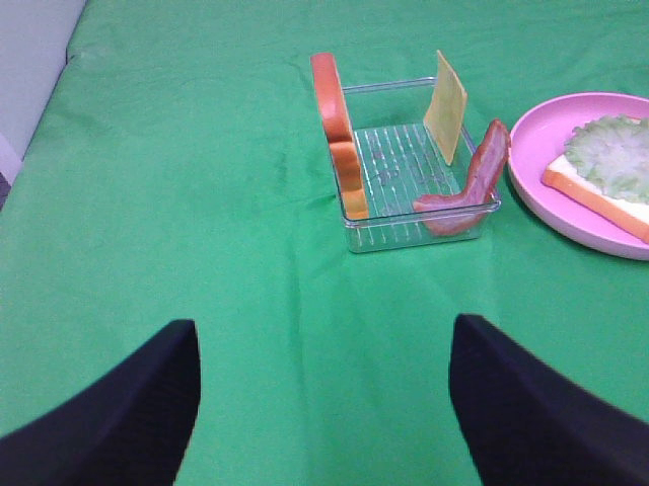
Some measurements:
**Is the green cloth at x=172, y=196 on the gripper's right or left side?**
left

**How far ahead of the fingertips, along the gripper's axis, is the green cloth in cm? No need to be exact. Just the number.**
38

